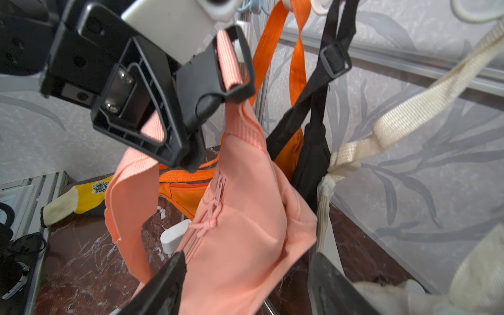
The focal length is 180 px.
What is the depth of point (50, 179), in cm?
53.1
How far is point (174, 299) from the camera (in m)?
0.081
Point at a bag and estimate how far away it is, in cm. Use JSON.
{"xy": [242, 210], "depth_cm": 16.5}
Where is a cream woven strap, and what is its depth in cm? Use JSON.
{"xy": [417, 110], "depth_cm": 13.8}
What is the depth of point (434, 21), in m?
0.326
